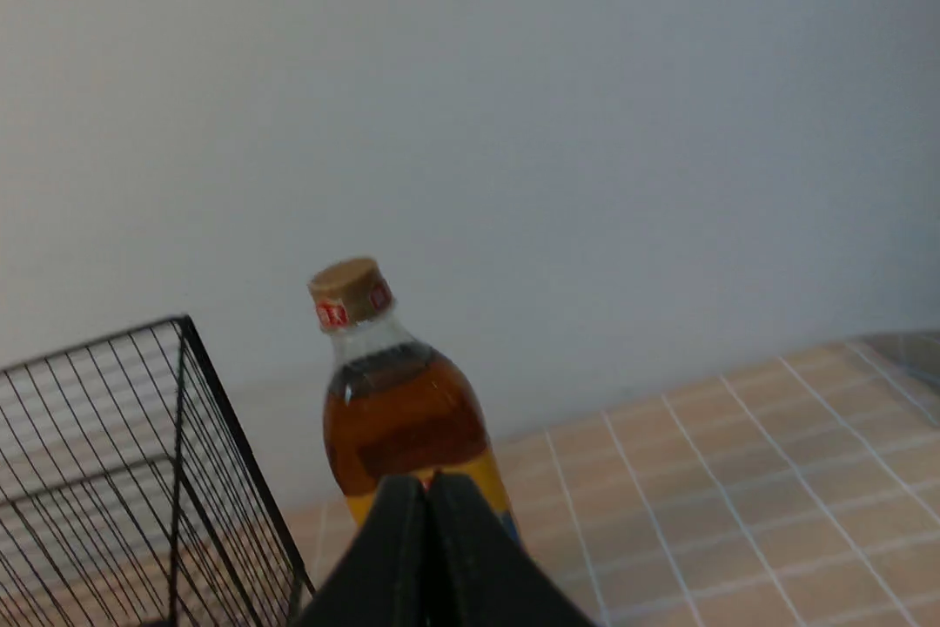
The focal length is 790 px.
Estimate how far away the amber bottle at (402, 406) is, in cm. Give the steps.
Physical size ≈ 7.2 cm
Edge pixels: (322, 432), (470, 386)
Size in pixels = sqrt((470 - 322)^2 + (432 - 386)^2) = 155 px
Distance = focal length * physical size / size in pixels = 790 * 7.2 / 155 = 36.7 cm
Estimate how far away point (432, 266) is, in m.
0.593
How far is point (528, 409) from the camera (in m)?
0.657
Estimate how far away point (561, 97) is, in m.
0.541
